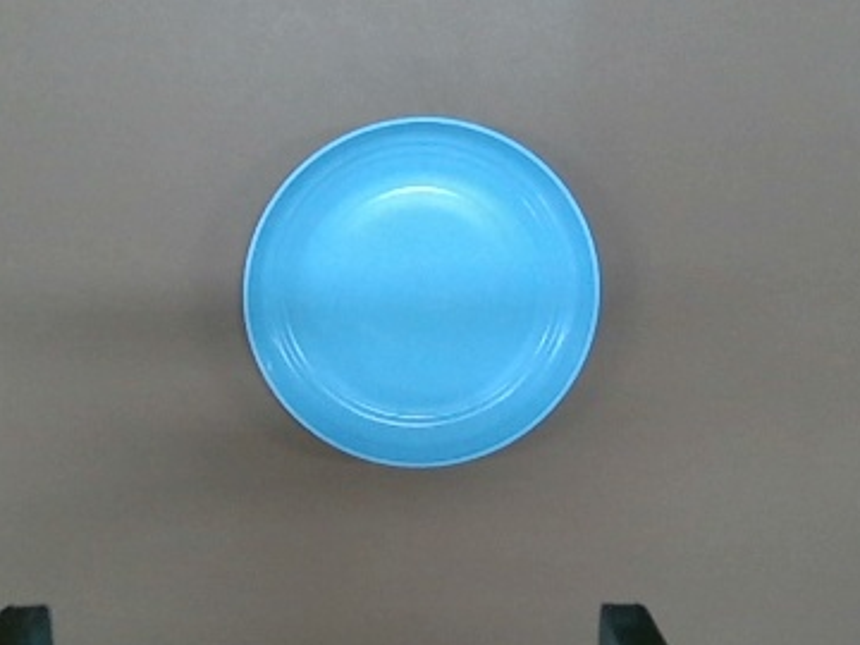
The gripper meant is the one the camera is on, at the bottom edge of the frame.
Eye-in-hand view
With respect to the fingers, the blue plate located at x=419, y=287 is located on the right.
